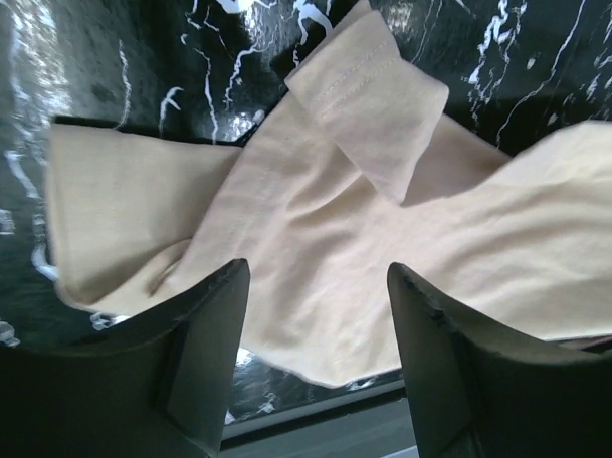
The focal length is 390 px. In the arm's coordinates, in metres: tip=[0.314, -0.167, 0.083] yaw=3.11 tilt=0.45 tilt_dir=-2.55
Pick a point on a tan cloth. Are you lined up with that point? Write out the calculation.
Tan cloth: at (537, 257)
Spot straight below the gripper: (272, 188)
Gap right in the image ~ 0.199 m
Gap up in the image ~ -0.091 m
Image right, in the arm's axes = (cos(yaw), sin(yaw)) = (cos(3.11), sin(3.11)) = (-1.000, 0.032)
Image up, in the arm's axes = (-sin(yaw), cos(yaw)) = (-0.032, -1.000)
Move = gap right * image right + gap up * image up = 0.199 * (-1.000, 0.032) + (-0.091) * (-0.032, -1.000) = (-0.196, 0.097) m
New position = tip + move = (0.314, -0.167) + (-0.196, 0.097) = (0.118, -0.070) m
Length of the move = sqrt((-0.196)**2 + 0.097**2) = 0.219 m
Lined up (within 0.02 m)? 0.219 >= 0.02, so no
